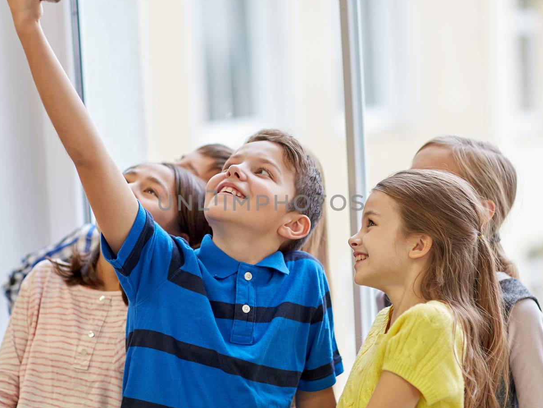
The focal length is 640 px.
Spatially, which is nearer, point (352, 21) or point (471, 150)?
point (471, 150)

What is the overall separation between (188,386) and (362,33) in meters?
0.79

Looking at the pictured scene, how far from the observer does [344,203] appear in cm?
132

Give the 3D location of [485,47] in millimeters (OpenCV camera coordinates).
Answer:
(2005, -1467, 6059)

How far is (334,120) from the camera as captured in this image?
5.58 metres

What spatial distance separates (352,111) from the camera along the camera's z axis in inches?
50.6

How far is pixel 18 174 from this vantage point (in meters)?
1.53

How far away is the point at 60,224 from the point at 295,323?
2.89ft

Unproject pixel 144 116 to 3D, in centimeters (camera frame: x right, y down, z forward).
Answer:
(-37, -25, 185)

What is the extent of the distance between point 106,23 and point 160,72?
3405 millimetres

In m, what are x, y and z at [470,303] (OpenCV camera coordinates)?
(0.28, 0.14, 0.90)

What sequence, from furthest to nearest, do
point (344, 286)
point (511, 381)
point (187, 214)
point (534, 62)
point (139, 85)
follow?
point (534, 62)
point (344, 286)
point (139, 85)
point (187, 214)
point (511, 381)

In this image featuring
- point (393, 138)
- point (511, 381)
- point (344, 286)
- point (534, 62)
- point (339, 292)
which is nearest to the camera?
point (511, 381)

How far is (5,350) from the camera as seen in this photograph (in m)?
1.18

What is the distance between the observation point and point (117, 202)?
0.86 m

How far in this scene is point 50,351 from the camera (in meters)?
1.14

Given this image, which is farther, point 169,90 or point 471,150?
point 169,90

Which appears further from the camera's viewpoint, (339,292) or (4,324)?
(339,292)

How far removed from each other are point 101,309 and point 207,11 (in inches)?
204

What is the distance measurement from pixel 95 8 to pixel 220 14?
4517 millimetres

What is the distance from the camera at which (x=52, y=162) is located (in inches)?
63.8

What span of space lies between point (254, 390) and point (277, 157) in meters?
0.36

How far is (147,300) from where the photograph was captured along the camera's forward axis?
0.95 metres
